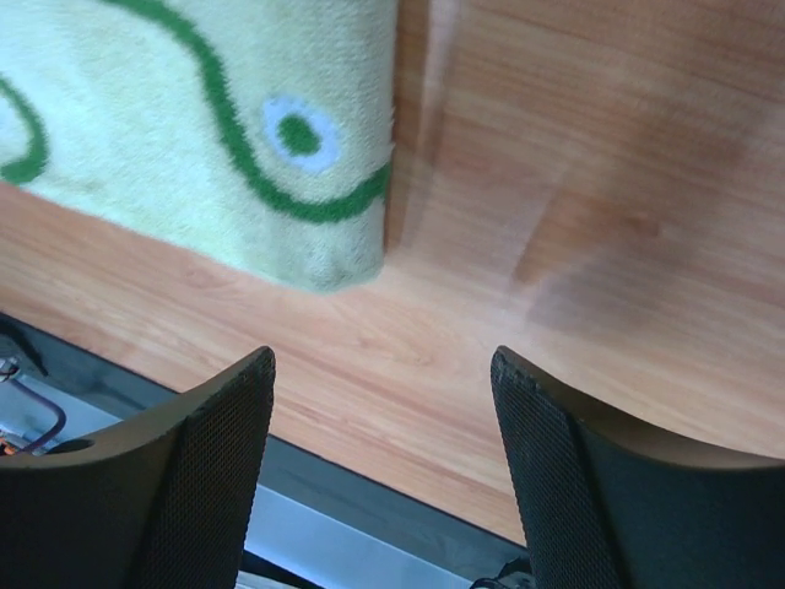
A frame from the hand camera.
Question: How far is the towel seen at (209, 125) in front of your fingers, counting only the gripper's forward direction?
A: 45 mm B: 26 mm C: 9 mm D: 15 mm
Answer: B

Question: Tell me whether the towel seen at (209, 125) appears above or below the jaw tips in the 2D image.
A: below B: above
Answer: B

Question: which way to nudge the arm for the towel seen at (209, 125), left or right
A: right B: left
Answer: B

